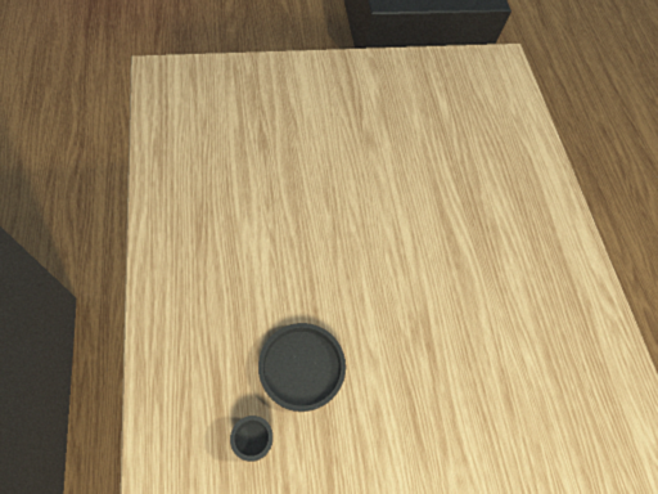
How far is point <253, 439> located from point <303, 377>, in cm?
about 7.1 centimetres
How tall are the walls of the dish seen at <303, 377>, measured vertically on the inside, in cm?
about 1.1 centimetres
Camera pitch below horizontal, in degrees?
about 64°
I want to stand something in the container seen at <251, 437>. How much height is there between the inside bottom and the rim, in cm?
about 2.2 centimetres
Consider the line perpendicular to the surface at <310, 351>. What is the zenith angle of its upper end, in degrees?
about 0°
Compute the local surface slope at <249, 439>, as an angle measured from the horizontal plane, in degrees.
about 0°
